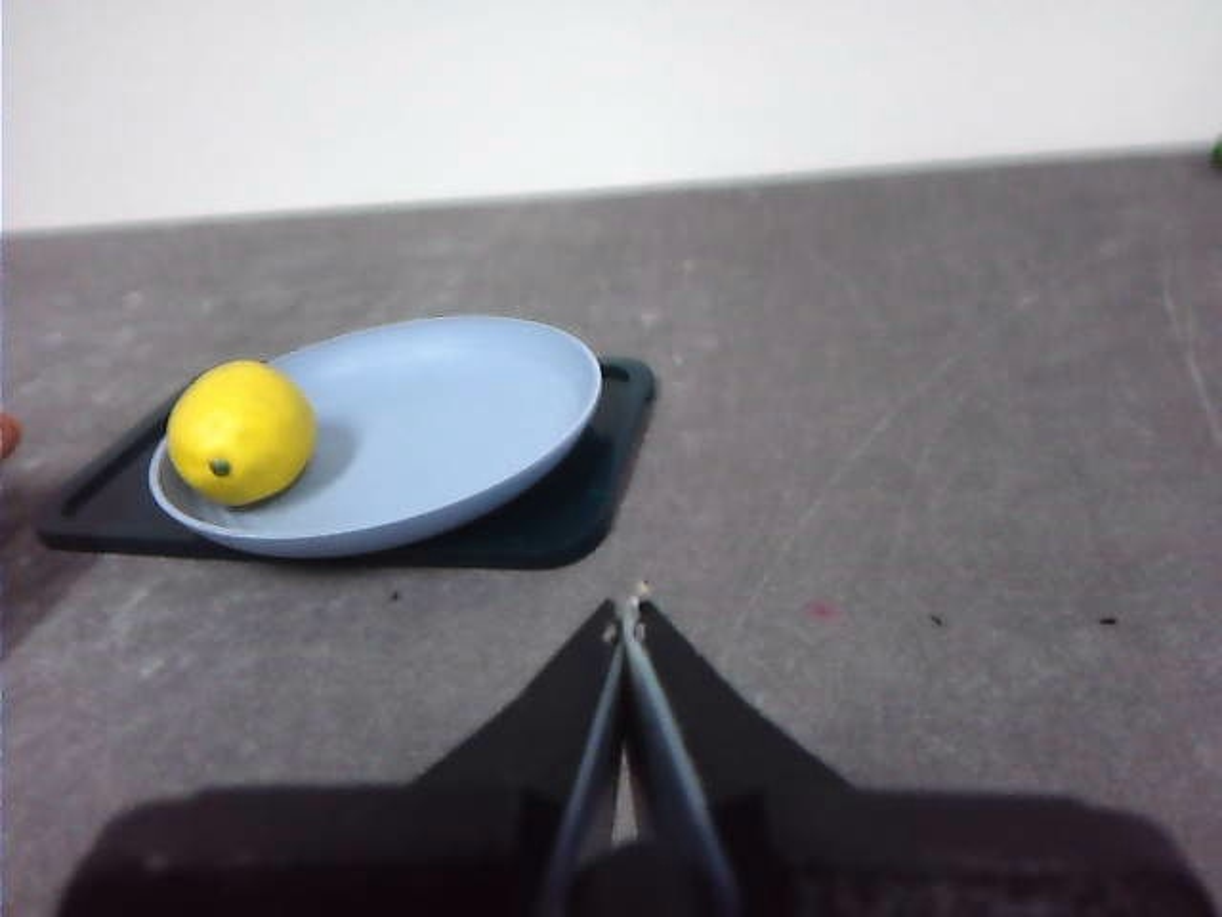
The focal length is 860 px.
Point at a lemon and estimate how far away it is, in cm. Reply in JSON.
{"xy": [241, 432], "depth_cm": 34.8}
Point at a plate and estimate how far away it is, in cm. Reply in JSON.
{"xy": [449, 409], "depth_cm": 42.6}
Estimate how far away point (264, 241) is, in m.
0.748
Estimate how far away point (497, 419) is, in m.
0.411
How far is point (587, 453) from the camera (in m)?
0.387
